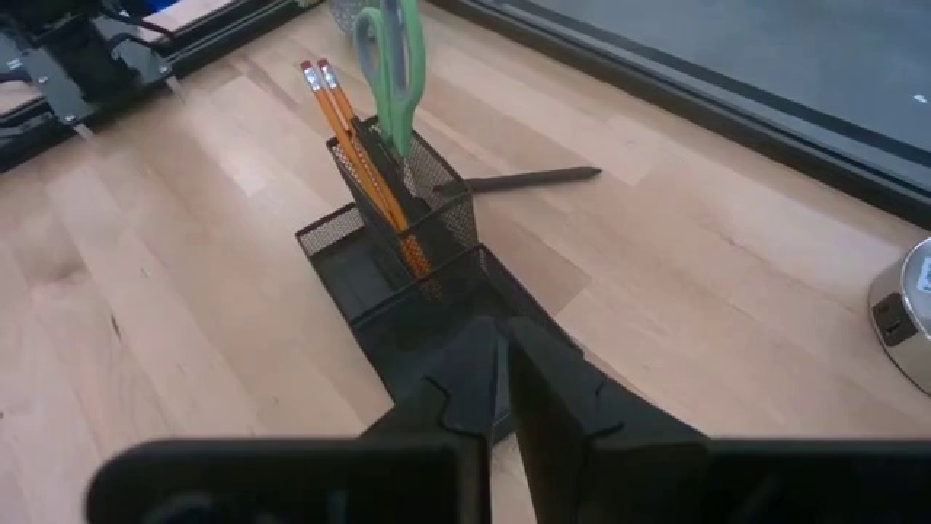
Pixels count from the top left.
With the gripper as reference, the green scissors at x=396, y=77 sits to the left.
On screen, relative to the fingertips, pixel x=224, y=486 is lower.
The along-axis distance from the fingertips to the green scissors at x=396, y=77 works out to 233 millimeters.
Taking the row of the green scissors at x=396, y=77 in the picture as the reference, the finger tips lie below it.
